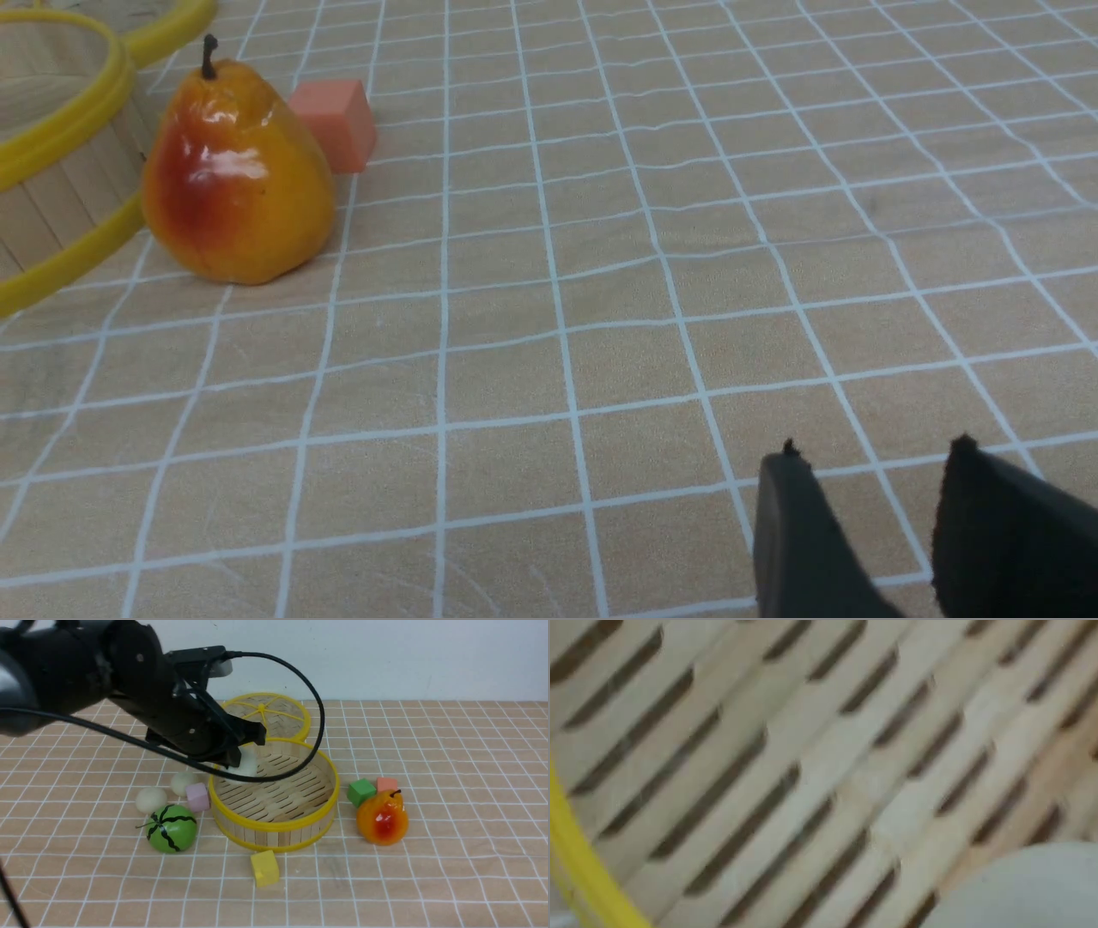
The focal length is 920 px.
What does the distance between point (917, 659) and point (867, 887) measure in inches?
2.96

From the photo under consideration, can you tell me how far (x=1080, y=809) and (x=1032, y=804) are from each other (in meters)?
0.017

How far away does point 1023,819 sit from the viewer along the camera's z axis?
0.953 ft

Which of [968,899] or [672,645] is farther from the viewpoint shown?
[672,645]

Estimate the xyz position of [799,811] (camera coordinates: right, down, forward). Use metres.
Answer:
(-0.007, 0.011, 0.268)

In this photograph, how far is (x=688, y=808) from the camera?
26.0 centimetres

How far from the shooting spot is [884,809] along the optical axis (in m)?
0.276

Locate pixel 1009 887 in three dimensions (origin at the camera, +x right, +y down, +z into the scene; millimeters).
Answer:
(25, 15, 123)

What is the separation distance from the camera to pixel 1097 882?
121 millimetres

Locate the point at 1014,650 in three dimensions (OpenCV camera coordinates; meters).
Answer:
(0.062, -0.040, 0.308)

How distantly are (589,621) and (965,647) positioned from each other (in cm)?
11.7

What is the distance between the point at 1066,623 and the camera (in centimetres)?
31.2

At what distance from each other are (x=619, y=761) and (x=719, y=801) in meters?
0.031

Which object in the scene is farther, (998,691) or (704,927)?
(998,691)

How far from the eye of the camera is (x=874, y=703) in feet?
0.933

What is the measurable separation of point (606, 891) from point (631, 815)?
49 mm

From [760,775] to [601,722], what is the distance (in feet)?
0.158

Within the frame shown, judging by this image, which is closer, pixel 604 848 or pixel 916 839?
pixel 604 848

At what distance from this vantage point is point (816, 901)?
0.265 metres

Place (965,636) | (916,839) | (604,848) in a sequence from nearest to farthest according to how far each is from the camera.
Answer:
(604,848) → (916,839) → (965,636)

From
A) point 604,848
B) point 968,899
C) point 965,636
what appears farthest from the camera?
point 965,636

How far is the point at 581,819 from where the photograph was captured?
249 mm

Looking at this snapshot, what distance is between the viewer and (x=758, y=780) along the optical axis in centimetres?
26.7
